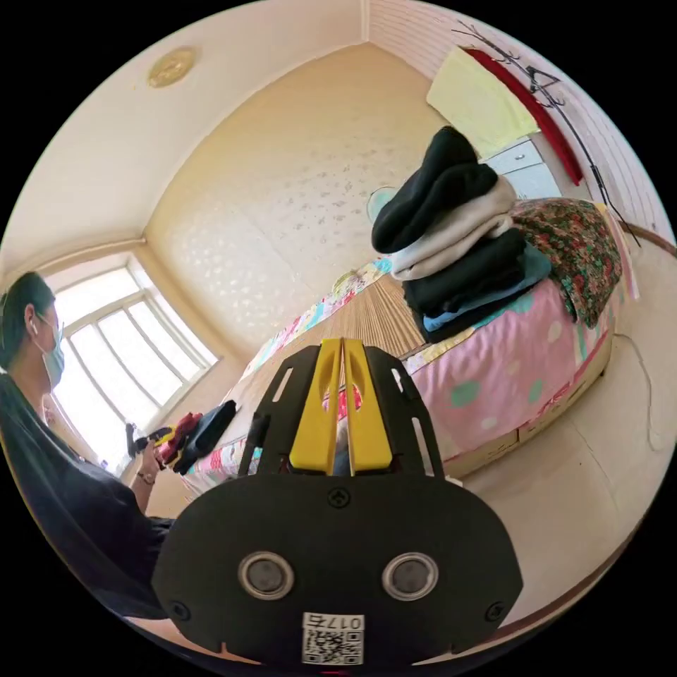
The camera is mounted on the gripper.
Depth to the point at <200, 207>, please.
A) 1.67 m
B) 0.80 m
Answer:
A
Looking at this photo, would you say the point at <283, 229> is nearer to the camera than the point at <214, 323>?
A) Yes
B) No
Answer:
A
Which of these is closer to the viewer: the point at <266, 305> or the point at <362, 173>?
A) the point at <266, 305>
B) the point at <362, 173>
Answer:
B
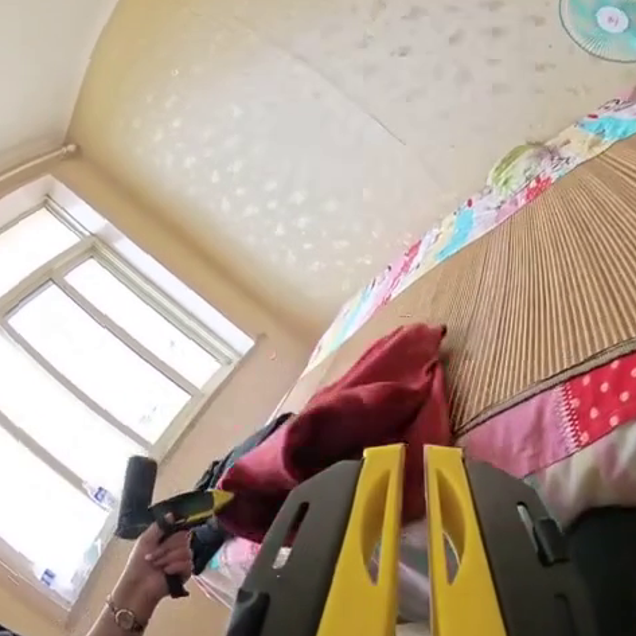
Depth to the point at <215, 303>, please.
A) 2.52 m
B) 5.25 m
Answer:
A
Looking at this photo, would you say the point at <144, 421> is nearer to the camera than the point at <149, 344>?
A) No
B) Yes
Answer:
B
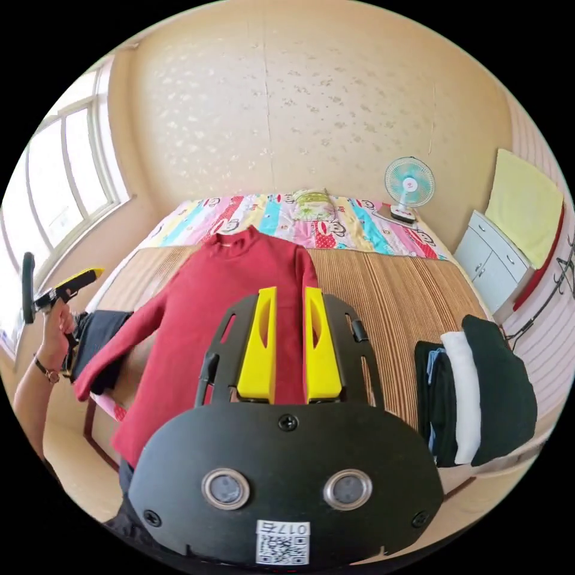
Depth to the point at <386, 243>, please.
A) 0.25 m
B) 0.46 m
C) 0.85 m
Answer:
C
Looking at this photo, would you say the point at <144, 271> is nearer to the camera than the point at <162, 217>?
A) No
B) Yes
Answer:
B
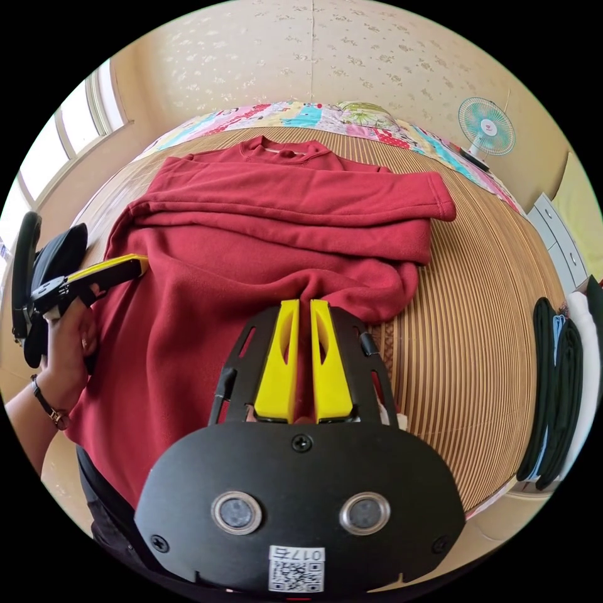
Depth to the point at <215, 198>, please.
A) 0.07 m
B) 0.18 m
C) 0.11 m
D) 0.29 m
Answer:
B
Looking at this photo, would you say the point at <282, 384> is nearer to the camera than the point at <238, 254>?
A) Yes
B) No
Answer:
A
